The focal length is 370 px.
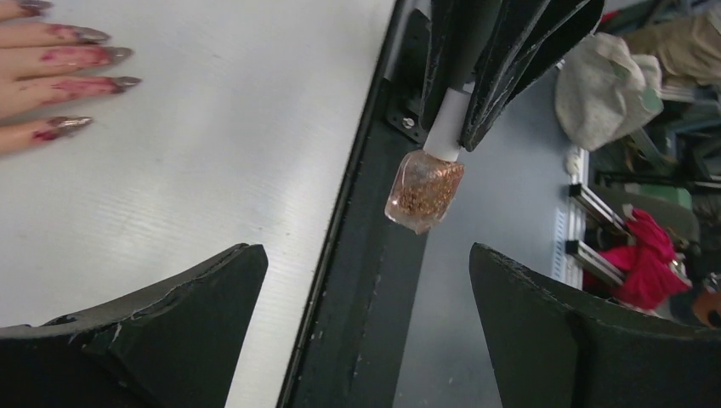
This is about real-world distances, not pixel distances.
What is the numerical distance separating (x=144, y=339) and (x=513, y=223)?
63.1cm

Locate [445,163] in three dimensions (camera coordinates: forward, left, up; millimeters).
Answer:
(168, -37, 20)

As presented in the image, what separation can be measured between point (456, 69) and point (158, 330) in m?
0.138

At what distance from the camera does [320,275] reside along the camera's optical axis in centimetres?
39.1

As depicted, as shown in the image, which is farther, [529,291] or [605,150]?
[605,150]

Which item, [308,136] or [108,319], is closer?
[108,319]

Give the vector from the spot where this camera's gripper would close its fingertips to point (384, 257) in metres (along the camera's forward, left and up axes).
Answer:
(0.294, -0.025, -0.042)

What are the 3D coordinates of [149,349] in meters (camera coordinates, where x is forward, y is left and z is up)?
(0.077, 0.046, -0.030)

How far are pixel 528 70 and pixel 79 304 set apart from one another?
1.072 feet

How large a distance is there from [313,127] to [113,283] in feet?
0.775

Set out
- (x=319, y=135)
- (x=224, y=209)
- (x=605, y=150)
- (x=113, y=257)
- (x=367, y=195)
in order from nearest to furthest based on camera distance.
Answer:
(x=113, y=257) → (x=224, y=209) → (x=319, y=135) → (x=367, y=195) → (x=605, y=150)

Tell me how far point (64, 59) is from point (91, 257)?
142mm

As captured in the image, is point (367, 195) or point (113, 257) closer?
point (113, 257)

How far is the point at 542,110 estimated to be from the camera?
2.450 ft

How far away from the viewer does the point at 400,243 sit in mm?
462

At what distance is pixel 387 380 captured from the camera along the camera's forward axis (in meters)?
0.420

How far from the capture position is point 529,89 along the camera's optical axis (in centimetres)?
72.4

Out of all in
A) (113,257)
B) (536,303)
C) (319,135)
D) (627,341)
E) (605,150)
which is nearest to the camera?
(627,341)

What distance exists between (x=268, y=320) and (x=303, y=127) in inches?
7.93

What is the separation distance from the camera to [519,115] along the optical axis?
0.687m

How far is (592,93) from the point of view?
72.4cm

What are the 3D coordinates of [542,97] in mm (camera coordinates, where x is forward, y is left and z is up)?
(751, -362, 226)

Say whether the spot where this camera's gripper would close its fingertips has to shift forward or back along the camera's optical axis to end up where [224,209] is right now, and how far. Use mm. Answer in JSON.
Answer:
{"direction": "forward", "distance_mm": 188}

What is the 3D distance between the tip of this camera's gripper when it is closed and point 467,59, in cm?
9.0

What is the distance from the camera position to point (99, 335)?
0.206 ft

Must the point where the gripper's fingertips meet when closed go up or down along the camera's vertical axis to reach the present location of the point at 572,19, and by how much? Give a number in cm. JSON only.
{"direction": "up", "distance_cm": 10.0}

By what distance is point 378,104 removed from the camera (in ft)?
1.542
